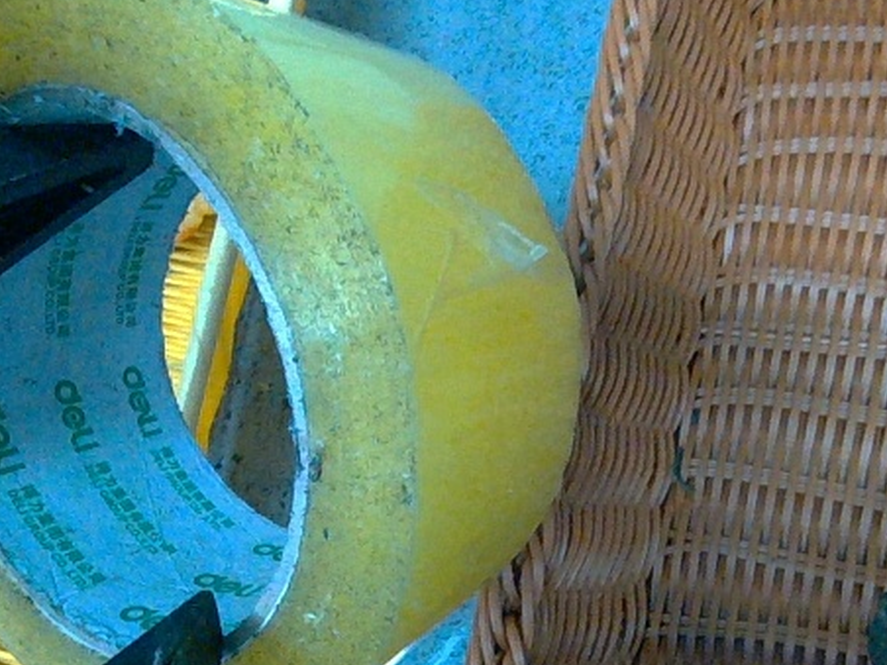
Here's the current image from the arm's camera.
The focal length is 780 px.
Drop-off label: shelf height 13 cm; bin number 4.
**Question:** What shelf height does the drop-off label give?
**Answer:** The label gives a shelf height of 13 cm.

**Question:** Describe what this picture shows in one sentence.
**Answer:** A large roll of clear yellowish packing tape sits beside a brown woven basket on a blue speckled surface, with dark gripper fingers at the left edge.

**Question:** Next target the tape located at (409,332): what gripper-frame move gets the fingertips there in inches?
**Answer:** 0.5 left, 1.5 up, 0.1 forward

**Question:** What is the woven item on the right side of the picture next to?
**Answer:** A roll of tape

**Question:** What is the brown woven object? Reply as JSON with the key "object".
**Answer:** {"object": "basket"}

